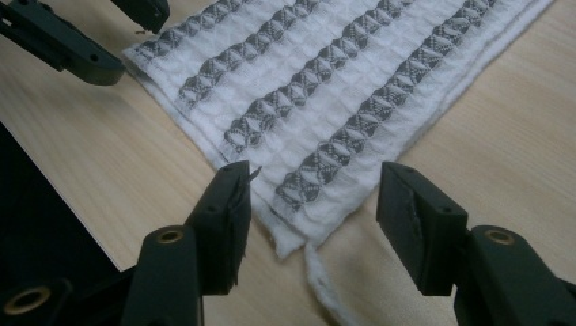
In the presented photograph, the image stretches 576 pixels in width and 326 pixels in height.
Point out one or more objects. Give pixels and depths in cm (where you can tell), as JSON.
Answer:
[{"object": "loose white thread", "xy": [319, 281]}, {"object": "towel", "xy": [340, 88], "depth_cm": 14.1}]

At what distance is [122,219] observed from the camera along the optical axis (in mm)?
117

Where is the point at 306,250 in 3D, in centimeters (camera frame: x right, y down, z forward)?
(0.7, 3.2, 10.9)

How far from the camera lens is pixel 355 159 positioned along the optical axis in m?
0.12

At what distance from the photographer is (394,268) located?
0.10 metres

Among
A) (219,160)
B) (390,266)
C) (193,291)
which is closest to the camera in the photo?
(193,291)

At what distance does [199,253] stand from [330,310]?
57mm

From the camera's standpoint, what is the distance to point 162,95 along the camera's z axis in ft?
0.47

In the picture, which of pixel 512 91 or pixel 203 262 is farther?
pixel 512 91

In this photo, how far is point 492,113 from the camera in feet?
0.43

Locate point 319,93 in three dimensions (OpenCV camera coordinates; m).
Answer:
(0.016, -0.034, 0.140)

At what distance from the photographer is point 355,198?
11.6 centimetres

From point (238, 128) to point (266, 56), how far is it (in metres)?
0.04

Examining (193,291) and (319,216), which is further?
(319,216)

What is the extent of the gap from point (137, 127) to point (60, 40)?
1.69 inches

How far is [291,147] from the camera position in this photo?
0.419 feet

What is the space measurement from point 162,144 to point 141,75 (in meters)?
0.04

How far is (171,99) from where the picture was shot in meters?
0.14
